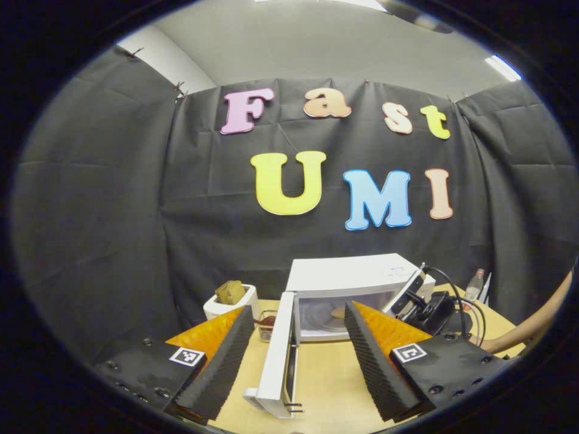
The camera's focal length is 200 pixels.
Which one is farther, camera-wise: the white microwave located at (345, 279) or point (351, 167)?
point (351, 167)

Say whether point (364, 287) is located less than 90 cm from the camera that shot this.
Yep

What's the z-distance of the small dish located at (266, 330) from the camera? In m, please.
0.510

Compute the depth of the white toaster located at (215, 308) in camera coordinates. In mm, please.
497

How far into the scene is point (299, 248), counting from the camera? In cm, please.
85.2

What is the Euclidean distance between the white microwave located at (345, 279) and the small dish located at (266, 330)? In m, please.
0.310

